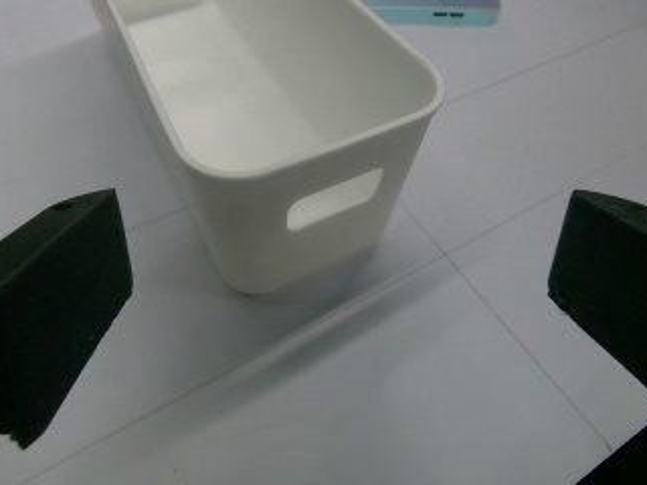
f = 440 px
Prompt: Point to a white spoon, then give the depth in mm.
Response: I can't see the white spoon here.

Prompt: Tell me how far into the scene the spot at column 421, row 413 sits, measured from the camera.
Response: 182 mm.

